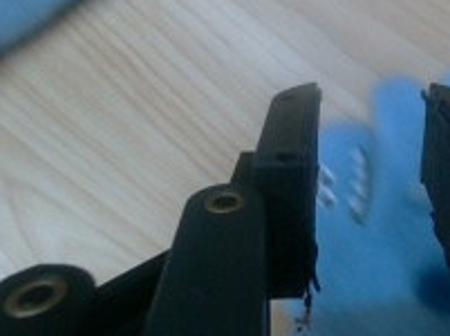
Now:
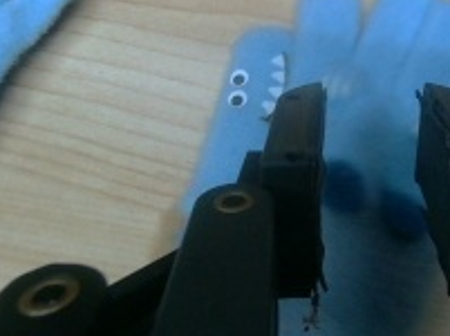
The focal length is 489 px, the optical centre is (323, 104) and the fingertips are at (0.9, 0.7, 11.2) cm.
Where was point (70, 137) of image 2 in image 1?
[126, 45]
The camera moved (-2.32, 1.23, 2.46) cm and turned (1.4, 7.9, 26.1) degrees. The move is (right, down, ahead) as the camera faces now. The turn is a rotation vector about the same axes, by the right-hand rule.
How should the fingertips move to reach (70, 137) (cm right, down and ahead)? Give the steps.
Same point in image 1: (126, 45)
Lens distortion: small
Without the rotation = (126, 45) rotated by (-1.4, -7.9, -26.1) degrees = (41, 168)
Disparity in y = 168 − 137 = 31 px
Pixels from centre = 168 − 104 = 64 px
Depth = (focal length × move down − pixels from centre × move ahead) ÷ disparity = (489 × 1.23 − 64 × 2.46) ÷ 31 = (601.47 − 157.44) ÷ 31 = 444.03 ÷ 31 = 14.3 cm
Right of the camera = (x − centre x) × depth ÷ focal length = (70 − 323) × 14.3 ÷ 489 = -7.4 cm
Down from the camera = (y − centre y) × depth ÷ focal length = (137 − 104) × 14.3 ÷ 489 = 1.0 cm
Offset = (right, down, depth) − fingertips = (-7.4, 1.0, 14.3) − (0.9, 0.7, 11.2) = (-8.3, 0.3, 3.1) cm
Would the fingertips close on that exact spot? no
